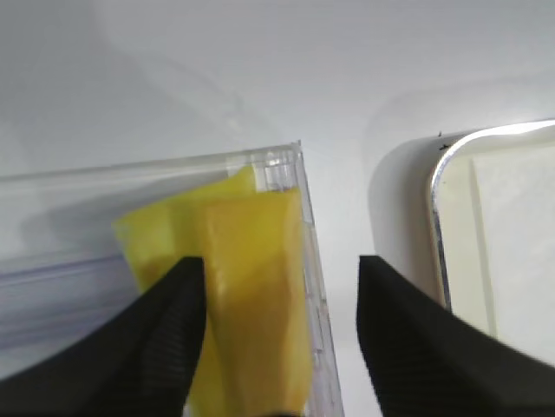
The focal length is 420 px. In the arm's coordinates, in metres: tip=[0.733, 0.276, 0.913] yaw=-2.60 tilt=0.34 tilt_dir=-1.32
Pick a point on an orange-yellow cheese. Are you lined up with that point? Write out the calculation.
Orange-yellow cheese: pixel (252, 261)
Where the gripper would land: (279, 281)
Offset right in the image ~ -0.008 m
Offset up in the image ~ 0.007 m
Image right, in the arm's axes = (cos(yaw), sin(yaw)) = (cos(-2.60), sin(-2.60)) = (-0.857, -0.516)
Image up, in the arm's axes = (-sin(yaw), cos(yaw)) = (0.516, -0.857)
Move = offset right * image right + offset up * image up = -0.008 * (-0.857, -0.516) + 0.007 * (0.516, -0.857) = (0.010, -0.002) m
Goal = tip + move = (0.733, 0.276) + (0.010, -0.002) = (0.743, 0.274) m
Distance to move = sqrt(0.010**2 + (-0.002)**2) = 0.010 m
Lined up (within 0.02 m)? 0.010 < 0.02, so yes
